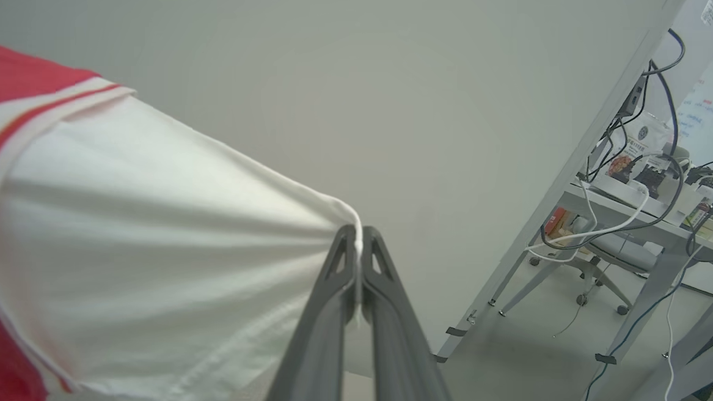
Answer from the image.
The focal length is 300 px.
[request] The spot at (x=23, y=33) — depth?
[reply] 0.446 meters
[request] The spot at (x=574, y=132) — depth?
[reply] 0.434 meters
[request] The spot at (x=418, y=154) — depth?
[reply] 0.487 meters
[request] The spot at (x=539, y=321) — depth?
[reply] 1.687 meters
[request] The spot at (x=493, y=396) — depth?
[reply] 1.103 meters
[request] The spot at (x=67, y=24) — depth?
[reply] 0.434 meters
